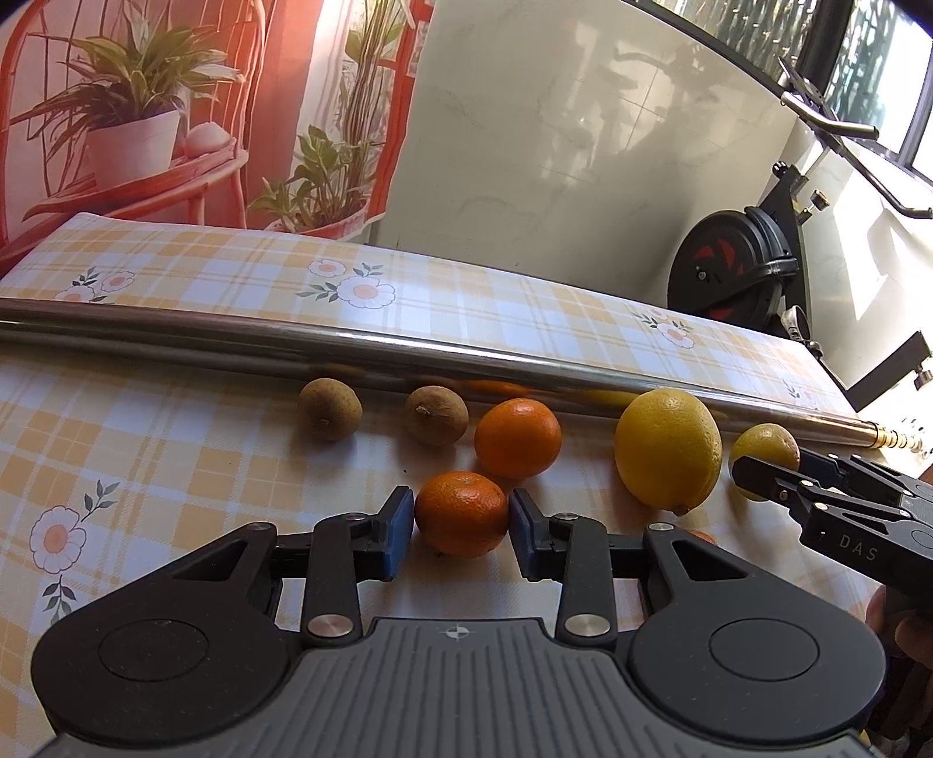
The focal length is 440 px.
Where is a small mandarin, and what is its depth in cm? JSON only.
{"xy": [462, 516], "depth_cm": 13.7}
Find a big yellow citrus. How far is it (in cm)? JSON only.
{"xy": [667, 446], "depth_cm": 17.8}
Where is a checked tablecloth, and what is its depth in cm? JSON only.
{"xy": [146, 455], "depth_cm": 15.2}
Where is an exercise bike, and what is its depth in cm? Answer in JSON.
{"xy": [735, 274], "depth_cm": 100.0}
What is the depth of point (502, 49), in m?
0.887
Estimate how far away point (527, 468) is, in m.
0.186
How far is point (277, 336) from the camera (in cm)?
18.9
